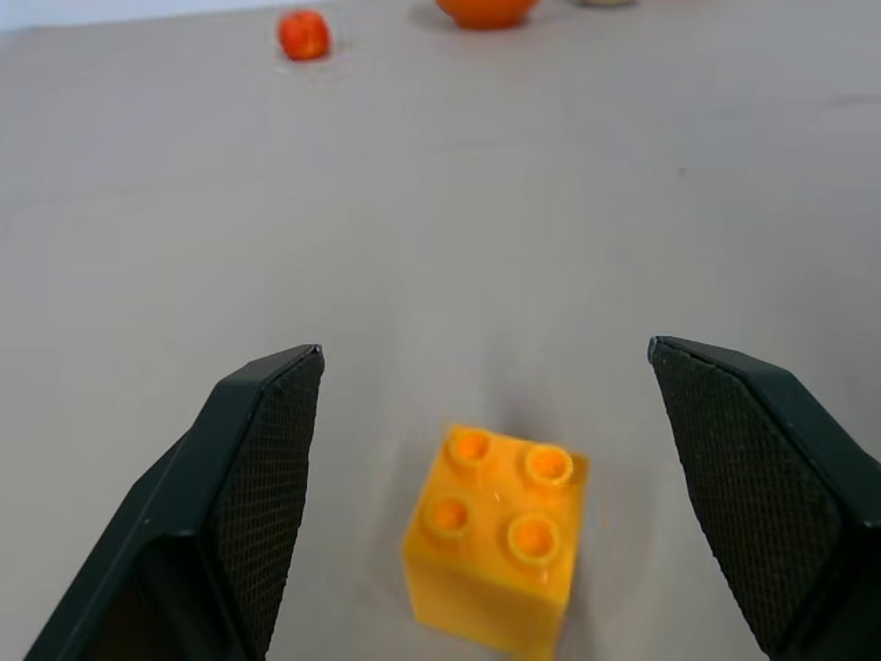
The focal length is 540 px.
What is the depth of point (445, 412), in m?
0.18
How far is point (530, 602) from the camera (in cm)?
11.0
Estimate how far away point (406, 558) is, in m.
0.12
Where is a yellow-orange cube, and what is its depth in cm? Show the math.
Location: (499, 558)
Opposite edges: (409, 525), (574, 561)
Size in pixels = √((574 - 409)² + (561 - 525)²) = 169 px
Actual size ≈ 3.6 cm
Distance from the camera = focal length × actual size / size in pixels = 540 × 3.6 / 169 = 11.5 cm
